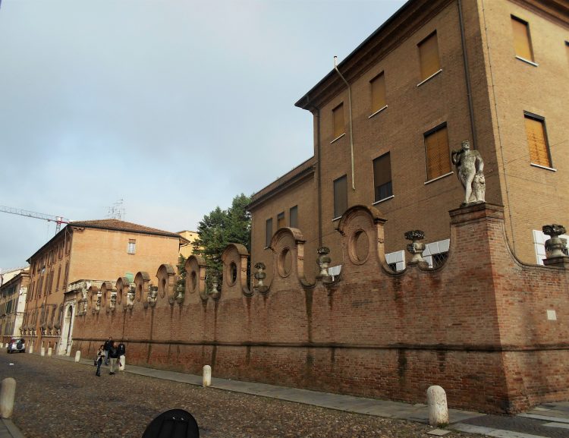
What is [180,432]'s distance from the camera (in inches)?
115

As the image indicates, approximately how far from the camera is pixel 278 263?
16000 mm

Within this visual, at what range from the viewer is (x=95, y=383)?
16875 millimetres

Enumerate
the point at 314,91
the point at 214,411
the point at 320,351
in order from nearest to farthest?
1. the point at 214,411
2. the point at 320,351
3. the point at 314,91

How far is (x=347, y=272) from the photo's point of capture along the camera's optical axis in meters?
12.9

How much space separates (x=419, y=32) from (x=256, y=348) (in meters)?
12.9

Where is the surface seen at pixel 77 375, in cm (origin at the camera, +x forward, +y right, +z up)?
(2044, -925, -699)

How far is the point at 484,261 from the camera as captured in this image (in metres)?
9.47

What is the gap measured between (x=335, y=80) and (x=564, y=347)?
1454cm

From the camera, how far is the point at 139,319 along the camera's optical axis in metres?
26.3

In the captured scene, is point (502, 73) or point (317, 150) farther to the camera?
point (317, 150)

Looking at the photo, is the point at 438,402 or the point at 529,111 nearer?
the point at 438,402

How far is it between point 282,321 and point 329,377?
2.89 metres

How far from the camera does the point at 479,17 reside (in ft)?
47.1

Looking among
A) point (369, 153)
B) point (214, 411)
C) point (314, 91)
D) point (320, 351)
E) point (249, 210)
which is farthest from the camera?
point (249, 210)

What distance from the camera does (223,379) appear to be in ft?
56.7

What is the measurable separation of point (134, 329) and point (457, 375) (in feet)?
70.5

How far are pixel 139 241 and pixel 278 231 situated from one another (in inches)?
1298

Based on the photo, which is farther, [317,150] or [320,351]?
[317,150]

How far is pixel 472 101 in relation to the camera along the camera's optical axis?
14203mm

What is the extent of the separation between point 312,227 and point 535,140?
1089 cm

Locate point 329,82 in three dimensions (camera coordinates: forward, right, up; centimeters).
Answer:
(2103, 208, 629)

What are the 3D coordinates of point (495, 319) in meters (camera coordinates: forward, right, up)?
(9.13, 4.23, -2.02)
